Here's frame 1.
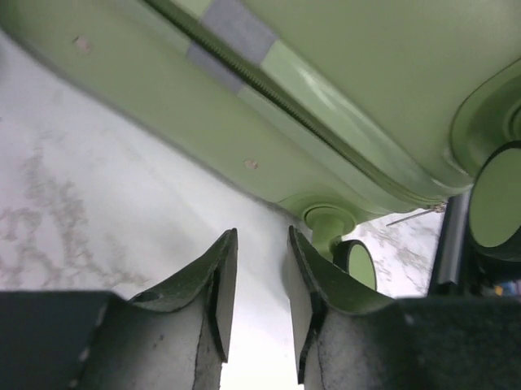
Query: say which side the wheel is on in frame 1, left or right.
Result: Right
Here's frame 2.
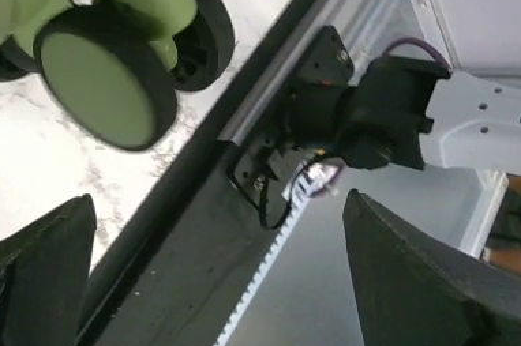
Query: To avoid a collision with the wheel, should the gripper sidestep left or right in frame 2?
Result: Right
